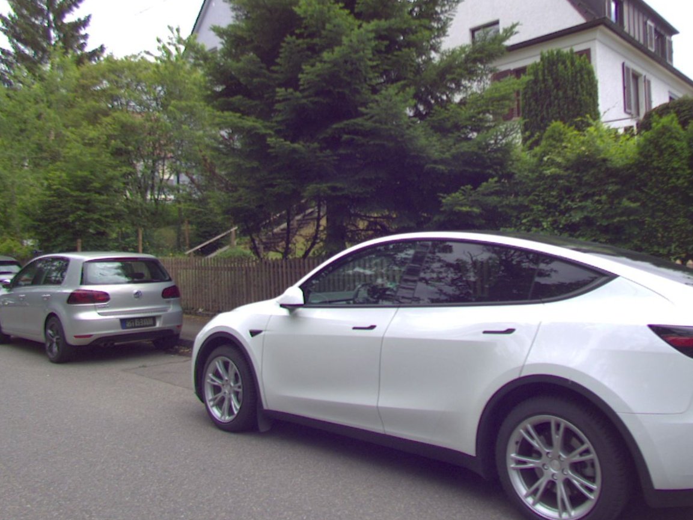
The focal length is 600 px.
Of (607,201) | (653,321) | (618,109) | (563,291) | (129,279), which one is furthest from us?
(618,109)

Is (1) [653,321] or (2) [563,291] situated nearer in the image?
(1) [653,321]

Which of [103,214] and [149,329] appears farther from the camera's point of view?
[103,214]

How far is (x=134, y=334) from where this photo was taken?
27.8 feet

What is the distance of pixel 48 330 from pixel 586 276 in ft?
24.9

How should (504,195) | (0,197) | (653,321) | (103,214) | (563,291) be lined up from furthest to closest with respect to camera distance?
(0,197) → (103,214) → (504,195) → (563,291) → (653,321)

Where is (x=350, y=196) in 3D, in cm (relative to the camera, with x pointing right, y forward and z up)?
(8, 913, 94)

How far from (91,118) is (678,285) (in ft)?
67.7

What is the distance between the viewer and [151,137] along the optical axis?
777 inches

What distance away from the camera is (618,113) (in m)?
16.7

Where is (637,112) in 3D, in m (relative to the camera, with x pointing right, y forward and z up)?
(9.25, 18.33, 4.55)

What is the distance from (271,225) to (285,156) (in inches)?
102

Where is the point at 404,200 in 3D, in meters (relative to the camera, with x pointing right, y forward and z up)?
(0.97, 9.71, 0.95)

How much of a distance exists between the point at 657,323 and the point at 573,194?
5.82m

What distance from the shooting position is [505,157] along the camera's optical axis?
9.00 m

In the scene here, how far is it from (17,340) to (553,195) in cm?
856

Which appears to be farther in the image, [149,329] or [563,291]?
[149,329]

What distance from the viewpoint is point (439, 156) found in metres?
8.55

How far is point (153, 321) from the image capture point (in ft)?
28.3

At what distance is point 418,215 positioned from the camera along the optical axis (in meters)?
9.56

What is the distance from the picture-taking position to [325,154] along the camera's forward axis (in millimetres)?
9019

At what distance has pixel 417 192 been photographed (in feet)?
31.4

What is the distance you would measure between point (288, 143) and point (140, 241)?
439 inches
